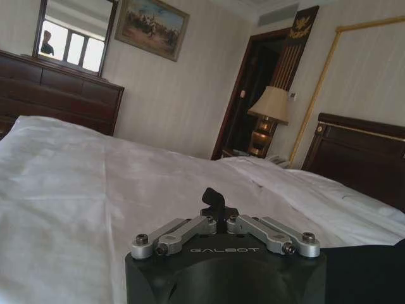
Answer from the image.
I want to know how far the surface at (77, 228) is from the camera. I need it in cm. A rough figure will do. Digits only.
48
The surface at (131, 203) closer than the surface at (84, 123)?
Yes
Which sits further from the lens, the surface at (305, 89) or the surface at (156, 134)?
surface at (156, 134)
Tell me how far into the scene the surface at (154, 127) sits, measured from the camera. I need it in cm. A rough figure will do. Digits only.
346
